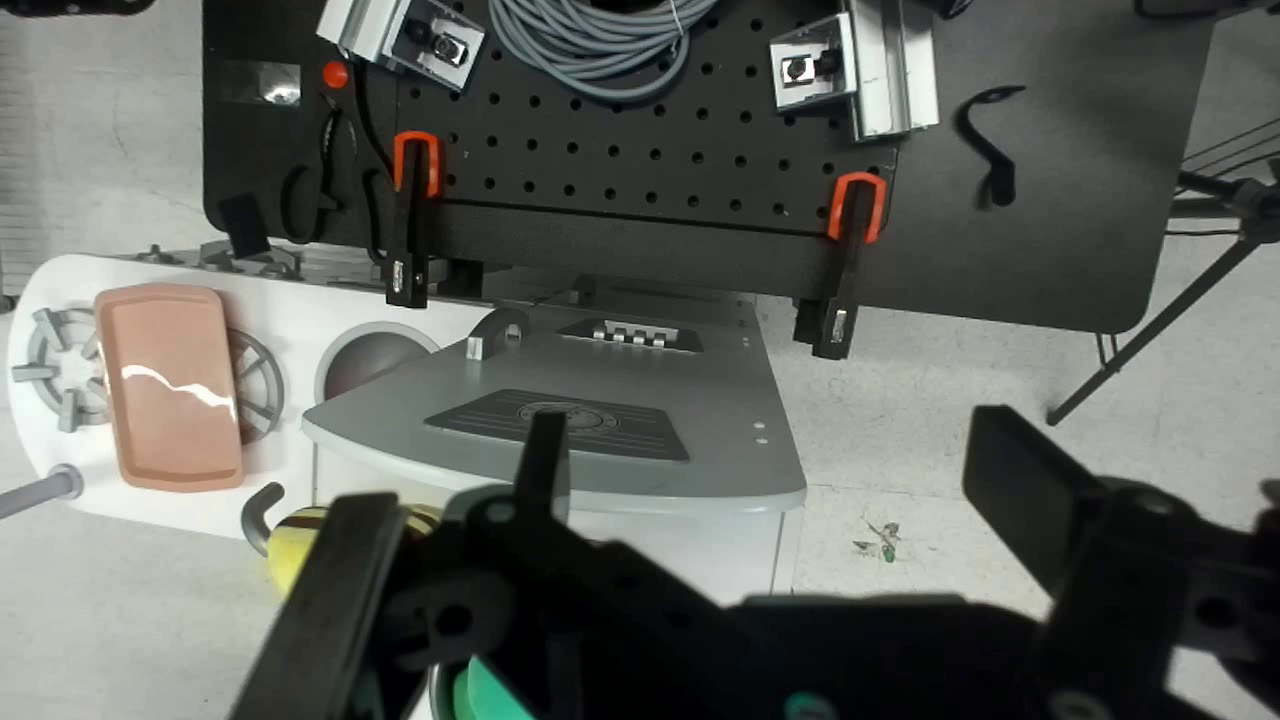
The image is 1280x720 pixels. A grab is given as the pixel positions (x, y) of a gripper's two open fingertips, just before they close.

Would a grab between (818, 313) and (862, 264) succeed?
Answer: No

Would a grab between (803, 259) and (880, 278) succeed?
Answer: Yes

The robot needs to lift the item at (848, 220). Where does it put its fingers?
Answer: [[811, 260], [873, 271]]

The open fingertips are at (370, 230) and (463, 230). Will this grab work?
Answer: Yes

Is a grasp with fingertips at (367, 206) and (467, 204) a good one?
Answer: Yes

